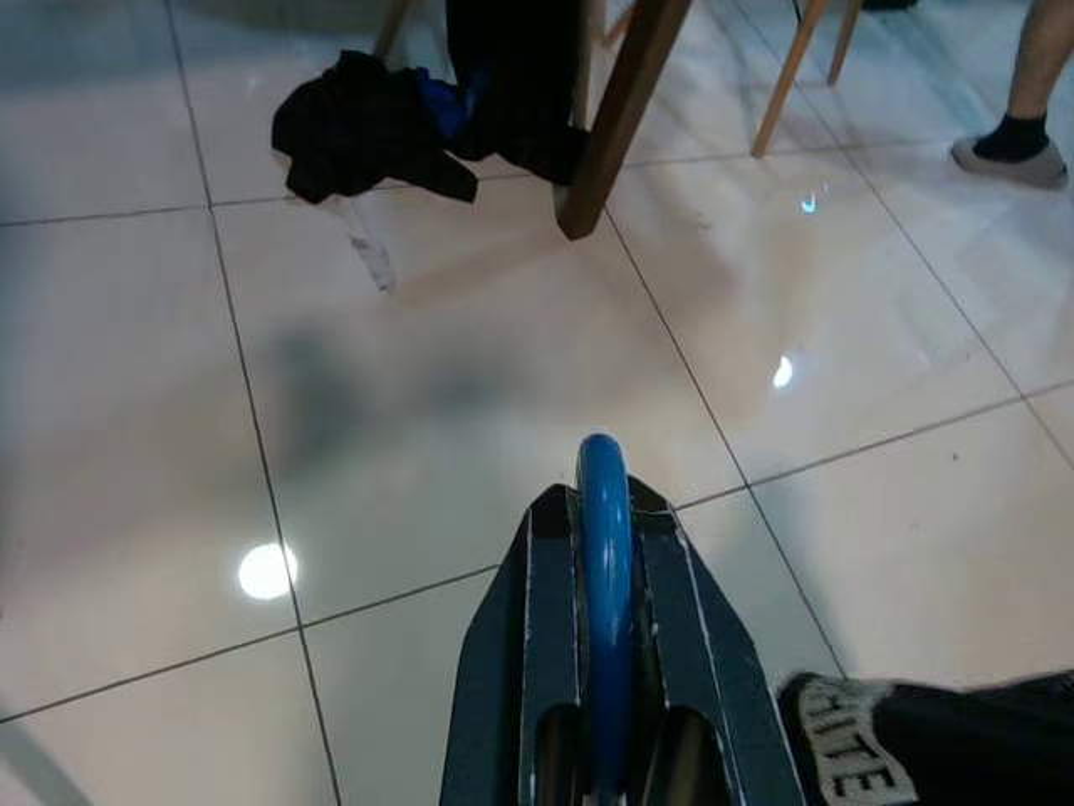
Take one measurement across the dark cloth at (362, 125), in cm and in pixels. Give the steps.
Actual size ≈ 23.2 cm
Opposite edges: (272, 127), (435, 125)
Size in pixels = √((435 - 272)² + (127 - 125)²) = 163 px
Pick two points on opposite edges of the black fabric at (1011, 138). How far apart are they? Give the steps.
Actual size ≈ 8.3 cm
Opposite edges: (1011, 116), (1011, 162)
Size in pixels = 162 - 116 = 46 px
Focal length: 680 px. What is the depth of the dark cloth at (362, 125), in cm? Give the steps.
Distance = focal length · actual size / size in pixels = 680 · 23.2 / 163 = 96.8 cm
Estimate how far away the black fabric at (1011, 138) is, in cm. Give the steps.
Distance = focal length · actual size / size in pixels = 680 · 8.3 / 46 = 122.7 cm
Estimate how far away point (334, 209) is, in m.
0.948
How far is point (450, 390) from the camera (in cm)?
86.5
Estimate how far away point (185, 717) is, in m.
0.640
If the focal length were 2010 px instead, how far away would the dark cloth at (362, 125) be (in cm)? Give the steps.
Distance = focal length · actual size / size in pixels = 2010 · 23.2 / 163 = 286.1 cm
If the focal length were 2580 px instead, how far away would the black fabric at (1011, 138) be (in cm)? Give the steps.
Distance = focal length · actual size / size in pixels = 2580 · 8.3 / 46 = 465.5 cm
